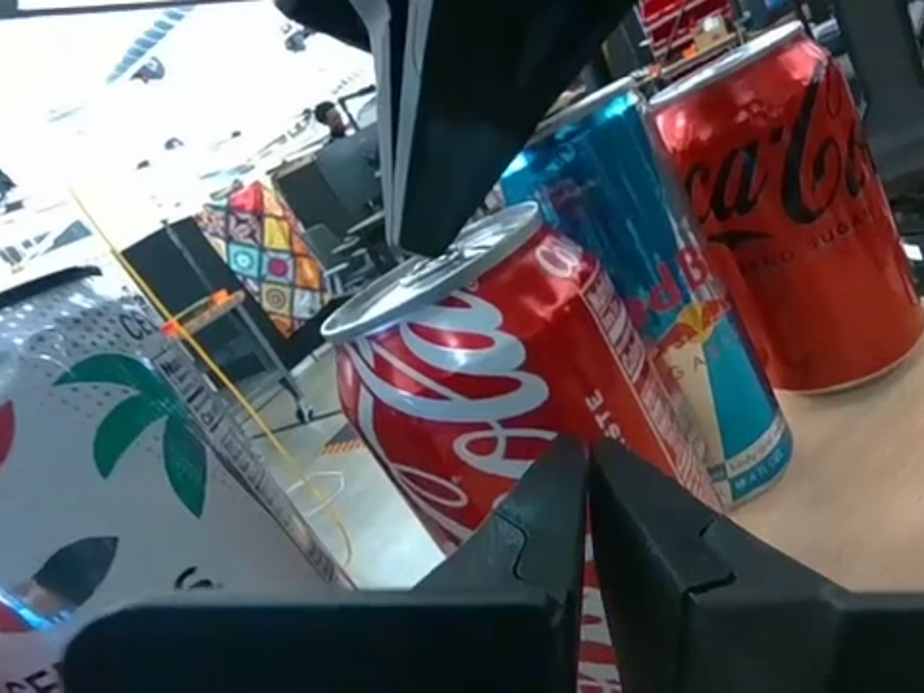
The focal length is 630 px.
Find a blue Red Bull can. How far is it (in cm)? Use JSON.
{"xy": [680, 289], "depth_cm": 17.9}
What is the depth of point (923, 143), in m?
0.44
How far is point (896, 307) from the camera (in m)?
0.22
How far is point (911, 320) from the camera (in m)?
0.22
